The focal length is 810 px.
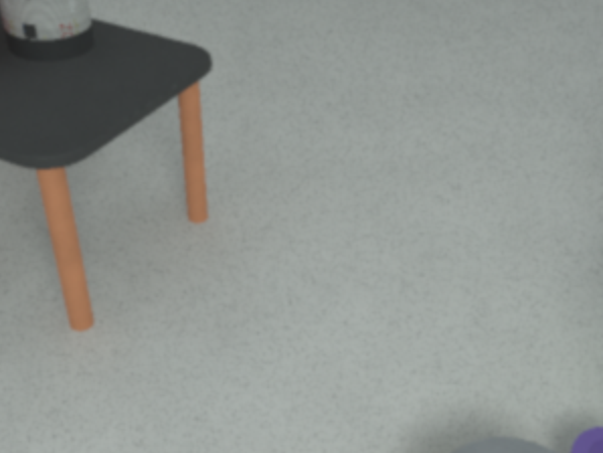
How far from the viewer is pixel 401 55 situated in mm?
899

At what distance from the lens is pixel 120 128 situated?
482mm

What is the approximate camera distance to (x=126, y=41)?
574 millimetres

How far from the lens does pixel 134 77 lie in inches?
20.82

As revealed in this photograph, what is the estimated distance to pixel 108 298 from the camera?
0.558 metres

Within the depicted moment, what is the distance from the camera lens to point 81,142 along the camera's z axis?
18.16 inches

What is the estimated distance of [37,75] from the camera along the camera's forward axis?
52.7 cm
